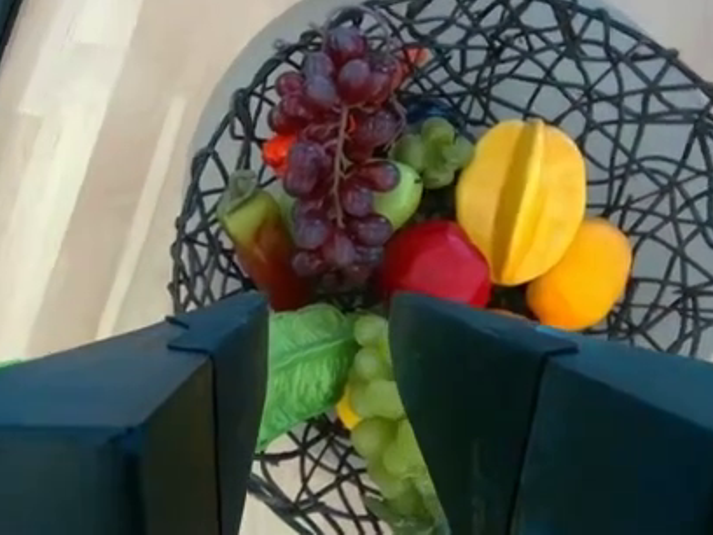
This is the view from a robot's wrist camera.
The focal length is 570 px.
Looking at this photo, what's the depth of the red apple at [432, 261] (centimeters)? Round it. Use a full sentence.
The red apple at [432, 261] appears at a camera distance of 32 centimeters.
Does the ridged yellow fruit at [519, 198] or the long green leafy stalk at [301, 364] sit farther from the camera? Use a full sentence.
From the camera's viewpoint, the farther of the ridged yellow fruit at [519, 198] and the long green leafy stalk at [301, 364] is the ridged yellow fruit.
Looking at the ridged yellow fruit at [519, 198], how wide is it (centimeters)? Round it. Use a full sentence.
From the image, the width of the ridged yellow fruit at [519, 198] is estimated at 7 centimeters.
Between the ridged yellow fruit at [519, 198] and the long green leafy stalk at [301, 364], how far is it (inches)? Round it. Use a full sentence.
Going straight from the long green leafy stalk at [301, 364] to the ridged yellow fruit at [519, 198] covers 6 inches.
